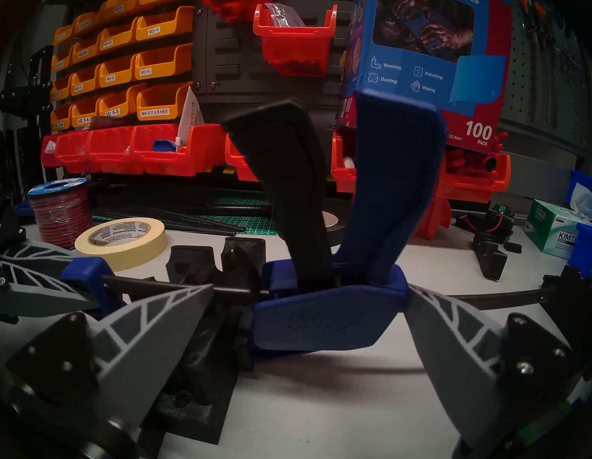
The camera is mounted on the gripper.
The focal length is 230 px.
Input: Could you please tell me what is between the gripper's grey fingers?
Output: A blue and black bar clamp is between the gripper's grey fingers.
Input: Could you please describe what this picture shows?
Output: It shows a workbench with a blue and black clamp between grey gripper fingers, with a roll of tape, a spool of wire, and red and orange storage bins behind.
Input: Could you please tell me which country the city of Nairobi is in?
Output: Kenya
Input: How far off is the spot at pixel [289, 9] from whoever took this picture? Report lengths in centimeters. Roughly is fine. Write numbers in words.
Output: Twenty-eight centimetres.
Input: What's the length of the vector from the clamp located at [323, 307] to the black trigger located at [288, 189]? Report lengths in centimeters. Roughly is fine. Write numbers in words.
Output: Six centimetres.
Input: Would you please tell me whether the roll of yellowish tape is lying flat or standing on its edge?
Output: The roll of tape is lying flat on the table.
